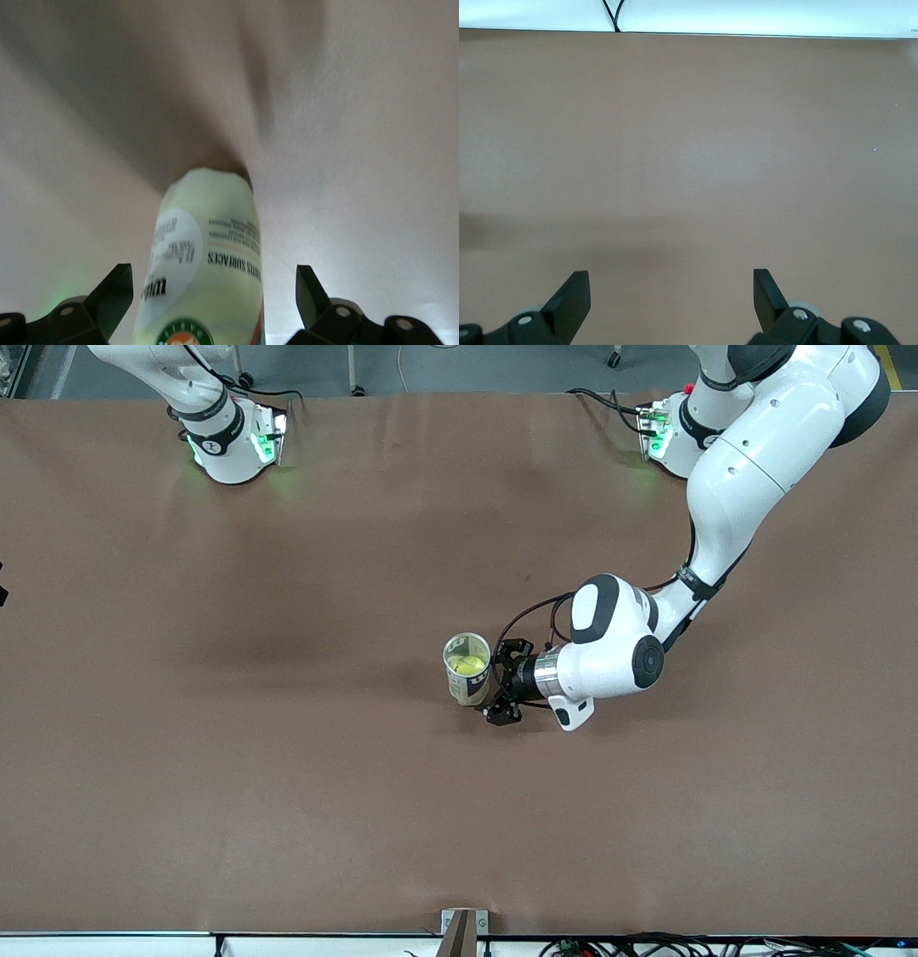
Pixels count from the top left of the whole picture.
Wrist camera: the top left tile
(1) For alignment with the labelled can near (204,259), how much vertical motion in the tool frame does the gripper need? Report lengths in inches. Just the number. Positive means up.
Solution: 0.8
